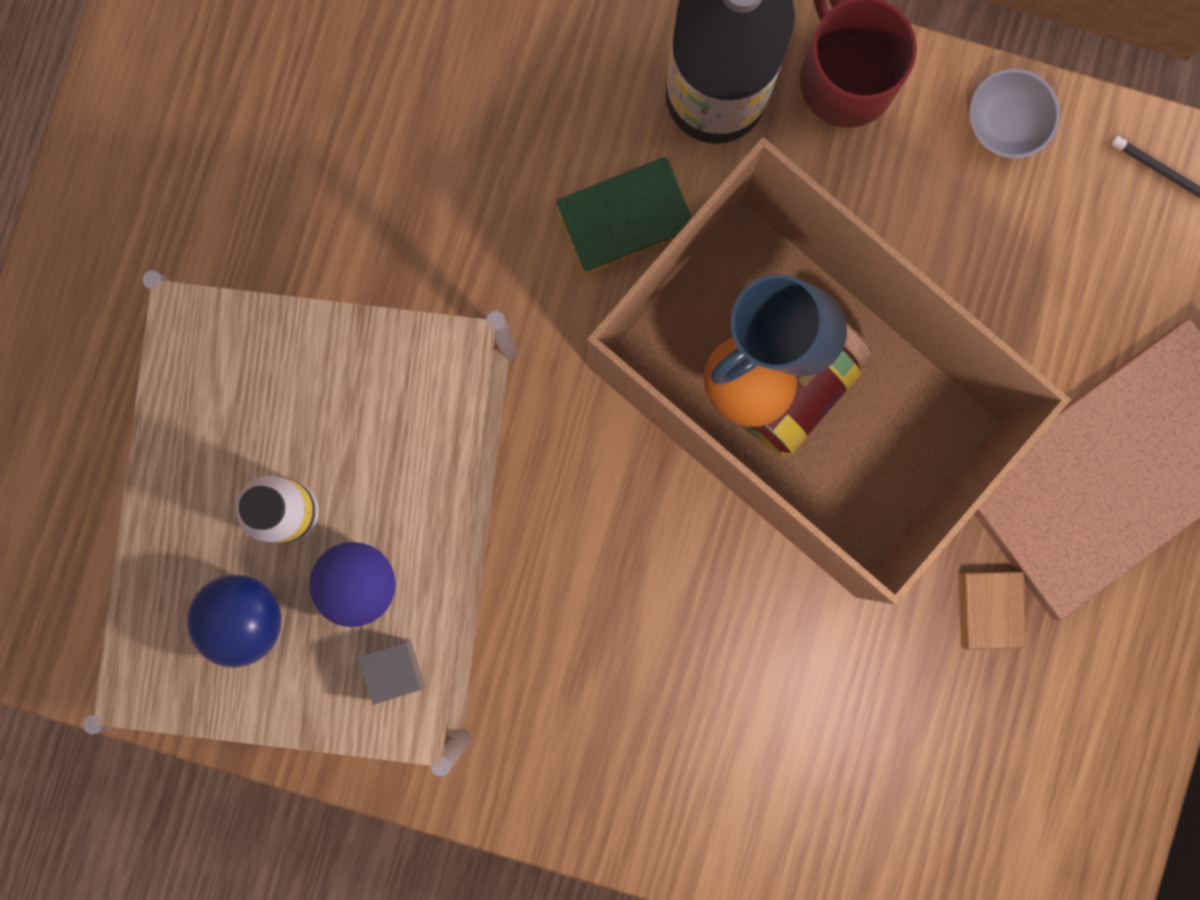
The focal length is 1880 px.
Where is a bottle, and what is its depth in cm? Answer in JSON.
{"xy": [277, 509], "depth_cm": 127.2}
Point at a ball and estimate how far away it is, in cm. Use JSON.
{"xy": [234, 621], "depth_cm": 131.2}
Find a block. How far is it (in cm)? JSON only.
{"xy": [992, 610], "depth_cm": 156.6}
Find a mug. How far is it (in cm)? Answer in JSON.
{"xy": [783, 329], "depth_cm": 146.0}
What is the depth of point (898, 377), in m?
1.61
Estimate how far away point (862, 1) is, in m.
1.53
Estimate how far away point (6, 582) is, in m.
1.60
